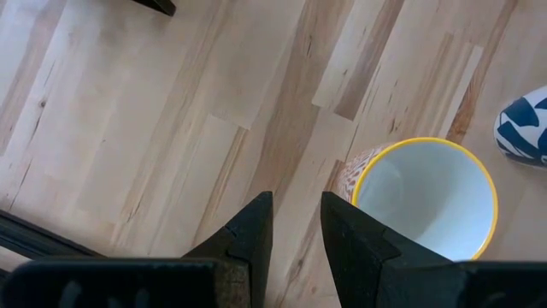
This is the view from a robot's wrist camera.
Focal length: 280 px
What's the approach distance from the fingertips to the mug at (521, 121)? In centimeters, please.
The mug at (521, 121): 12.7 centimeters.
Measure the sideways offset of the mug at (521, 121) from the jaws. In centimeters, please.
Something like 19.3 centimeters right.
